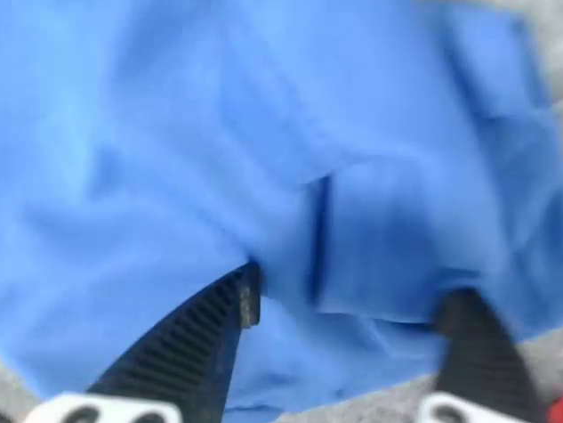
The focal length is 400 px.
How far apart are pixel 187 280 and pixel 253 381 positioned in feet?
0.155

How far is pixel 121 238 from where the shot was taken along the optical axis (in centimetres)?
12.3

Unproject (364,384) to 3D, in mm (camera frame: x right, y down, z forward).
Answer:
(30, 62, 143)

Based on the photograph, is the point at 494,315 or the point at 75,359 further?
the point at 75,359

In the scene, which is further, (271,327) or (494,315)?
(271,327)

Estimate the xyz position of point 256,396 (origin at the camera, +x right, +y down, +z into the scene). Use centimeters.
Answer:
(-0.9, 6.8, 14.8)

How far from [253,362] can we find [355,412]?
0.179ft

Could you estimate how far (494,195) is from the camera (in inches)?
3.96

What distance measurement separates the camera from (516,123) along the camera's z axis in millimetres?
96

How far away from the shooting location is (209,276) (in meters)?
0.126

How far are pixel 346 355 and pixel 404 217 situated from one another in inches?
2.15

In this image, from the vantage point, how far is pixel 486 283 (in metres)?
0.112

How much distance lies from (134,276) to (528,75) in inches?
4.76

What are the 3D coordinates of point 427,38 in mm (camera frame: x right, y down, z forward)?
(31, -37, 85)

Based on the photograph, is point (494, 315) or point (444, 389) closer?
point (444, 389)

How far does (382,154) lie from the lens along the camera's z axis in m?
0.097

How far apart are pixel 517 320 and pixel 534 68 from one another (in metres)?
0.073

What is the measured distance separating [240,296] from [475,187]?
0.070 meters

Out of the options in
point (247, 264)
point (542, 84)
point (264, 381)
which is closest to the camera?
point (542, 84)

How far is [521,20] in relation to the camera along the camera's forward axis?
90 mm

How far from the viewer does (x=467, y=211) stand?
10.1 cm

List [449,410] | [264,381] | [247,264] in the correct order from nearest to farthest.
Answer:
[449,410] → [247,264] → [264,381]

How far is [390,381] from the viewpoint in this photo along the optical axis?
0.468 ft
